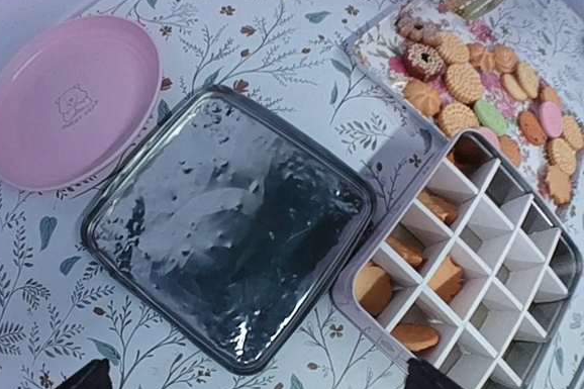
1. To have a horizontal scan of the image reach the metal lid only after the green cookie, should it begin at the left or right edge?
right
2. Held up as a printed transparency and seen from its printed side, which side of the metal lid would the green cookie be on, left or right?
right
